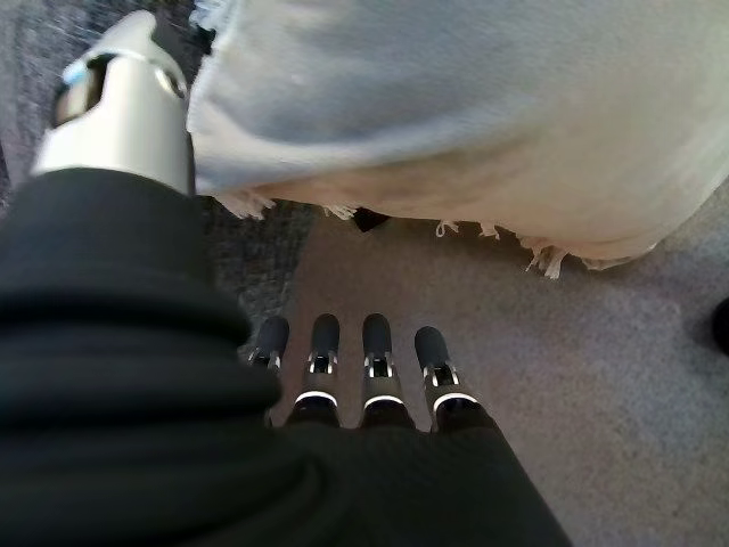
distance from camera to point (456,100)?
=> 4.5 inches.
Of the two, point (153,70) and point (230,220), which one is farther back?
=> Point (230,220).
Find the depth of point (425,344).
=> 6.4 inches.
